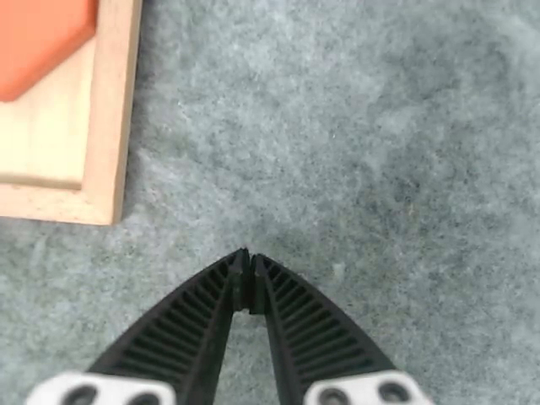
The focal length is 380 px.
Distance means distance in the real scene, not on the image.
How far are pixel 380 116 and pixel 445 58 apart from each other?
0.031 metres

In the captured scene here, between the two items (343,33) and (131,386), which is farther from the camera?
(343,33)

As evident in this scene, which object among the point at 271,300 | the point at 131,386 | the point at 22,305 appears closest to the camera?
the point at 131,386

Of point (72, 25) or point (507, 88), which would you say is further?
point (507, 88)

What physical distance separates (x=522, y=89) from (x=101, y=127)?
0.484ft

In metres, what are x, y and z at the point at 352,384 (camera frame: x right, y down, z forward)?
(0.016, 0.035, 0.073)

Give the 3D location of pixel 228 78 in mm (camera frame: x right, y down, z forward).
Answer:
(-13, -41, 131)

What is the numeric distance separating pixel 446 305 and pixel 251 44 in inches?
4.59

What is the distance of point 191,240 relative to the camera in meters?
0.130

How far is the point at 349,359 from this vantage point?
0.269 feet

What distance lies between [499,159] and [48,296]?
16.5cm

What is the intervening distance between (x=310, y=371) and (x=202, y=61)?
10.1cm

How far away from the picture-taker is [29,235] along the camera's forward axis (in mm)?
125

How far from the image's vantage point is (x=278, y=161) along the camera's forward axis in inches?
5.23

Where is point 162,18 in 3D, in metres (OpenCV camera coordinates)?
(-0.034, -0.059, 0.127)

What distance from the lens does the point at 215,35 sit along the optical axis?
13.0cm

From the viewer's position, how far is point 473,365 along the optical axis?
143 mm

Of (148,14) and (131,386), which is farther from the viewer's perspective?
(148,14)

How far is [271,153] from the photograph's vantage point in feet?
0.435

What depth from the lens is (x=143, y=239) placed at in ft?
0.421

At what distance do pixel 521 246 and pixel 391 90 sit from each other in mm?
76

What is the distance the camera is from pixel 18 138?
0.397 ft

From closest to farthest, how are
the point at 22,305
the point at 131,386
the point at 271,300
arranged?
the point at 131,386
the point at 271,300
the point at 22,305
